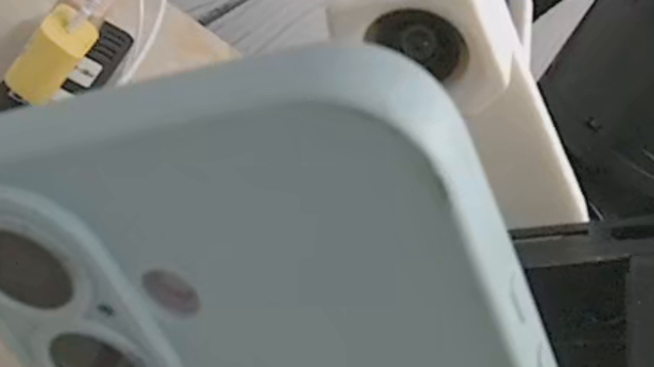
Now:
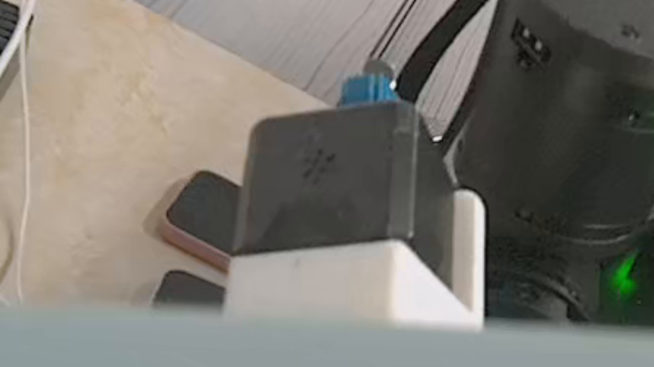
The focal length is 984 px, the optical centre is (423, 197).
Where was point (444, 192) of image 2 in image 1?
moved
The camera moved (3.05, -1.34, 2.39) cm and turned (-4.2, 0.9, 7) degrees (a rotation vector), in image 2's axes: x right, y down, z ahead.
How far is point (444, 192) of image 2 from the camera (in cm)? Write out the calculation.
Same point in image 1: it moved, so can't triangulate
Depth ≈ 15.3 cm
